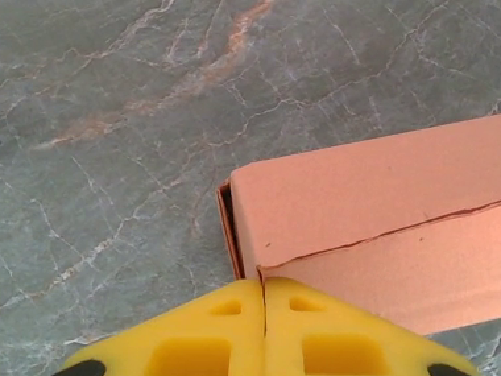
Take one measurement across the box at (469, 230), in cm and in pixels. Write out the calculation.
Physical size ≈ 4.4 cm
Edges: (449, 125), (487, 318)
Size in the image = √((487 − 449)² + (318 − 125)²) = 197 px
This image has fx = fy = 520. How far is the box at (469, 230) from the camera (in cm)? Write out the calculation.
Distance from the camera = focal length × physical size ÷ size in the image = 520 × 4.4 ÷ 197 = 11.6 cm
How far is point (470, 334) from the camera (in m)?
0.212
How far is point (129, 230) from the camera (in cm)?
21.2
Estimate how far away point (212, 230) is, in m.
0.214
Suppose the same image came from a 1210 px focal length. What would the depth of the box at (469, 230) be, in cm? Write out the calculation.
Distance from the camera = focal length × physical size ÷ size in the image = 1210 × 4.4 ÷ 197 = 27.0 cm
